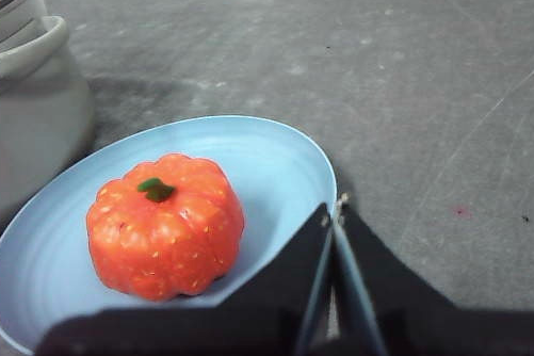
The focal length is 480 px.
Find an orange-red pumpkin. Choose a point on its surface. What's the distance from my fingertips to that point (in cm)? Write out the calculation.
Where the fingertips would meet: pixel (333, 214), depth ≈ 13.4 cm
Orange-red pumpkin: pixel (166, 225), depth ≈ 23.4 cm
Forward = object depth - fingertip depth = 23.4 - 13.4 = 10.0 cm
Right of the fingertips ≈ -8.1 cm
Down from the fingertips ≈ 2.4 cm
Distance = sqrt(forward^2 + right^2 + down^2) = sqrt(10.0^2 + (-8.1)^2 + 2.4^2) = 13.1 cm
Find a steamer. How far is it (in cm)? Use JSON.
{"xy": [27, 108], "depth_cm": 29.6}
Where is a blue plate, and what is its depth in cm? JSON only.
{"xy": [273, 161], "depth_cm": 34.4}
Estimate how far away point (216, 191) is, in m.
0.25
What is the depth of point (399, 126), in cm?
37.3
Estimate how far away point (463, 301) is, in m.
0.24
